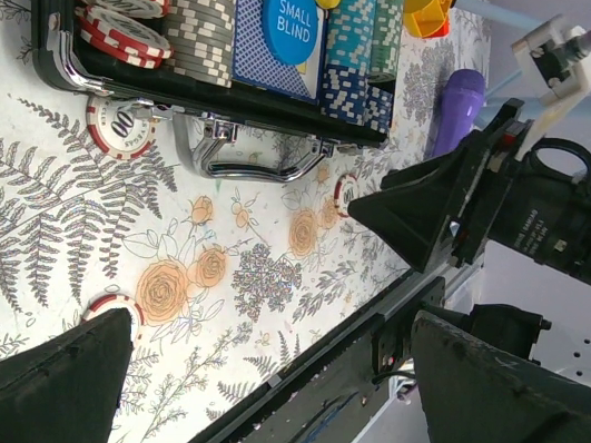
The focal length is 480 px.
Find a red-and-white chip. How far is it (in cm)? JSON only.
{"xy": [119, 27], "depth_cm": 20.2}
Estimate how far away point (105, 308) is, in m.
0.263
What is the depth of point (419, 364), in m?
0.137
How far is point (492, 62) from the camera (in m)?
0.709
